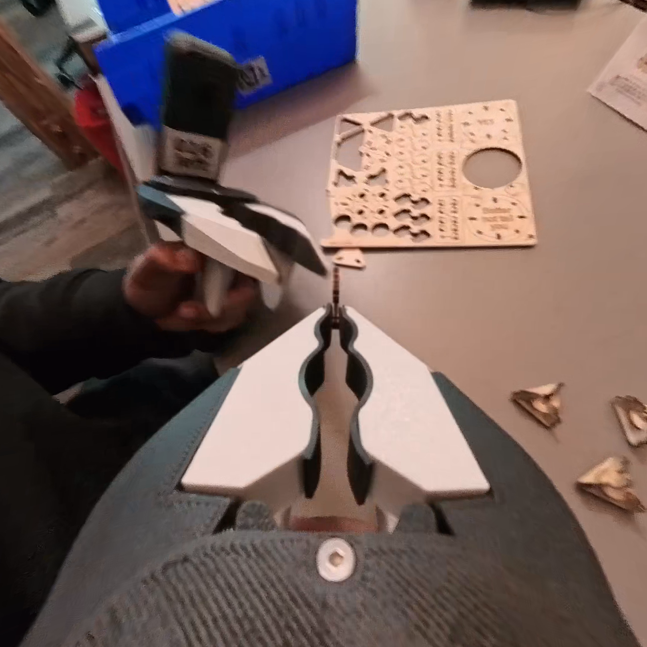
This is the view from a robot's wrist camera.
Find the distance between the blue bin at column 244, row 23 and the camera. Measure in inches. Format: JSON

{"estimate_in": 13.7}

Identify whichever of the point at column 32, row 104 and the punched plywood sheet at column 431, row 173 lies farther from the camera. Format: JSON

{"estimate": "point at column 32, row 104"}

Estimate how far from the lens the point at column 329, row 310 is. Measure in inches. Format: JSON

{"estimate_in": 5.1}

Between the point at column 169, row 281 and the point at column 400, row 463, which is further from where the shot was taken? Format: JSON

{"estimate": "point at column 169, row 281"}

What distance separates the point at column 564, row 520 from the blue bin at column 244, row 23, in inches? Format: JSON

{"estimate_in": 18.3}

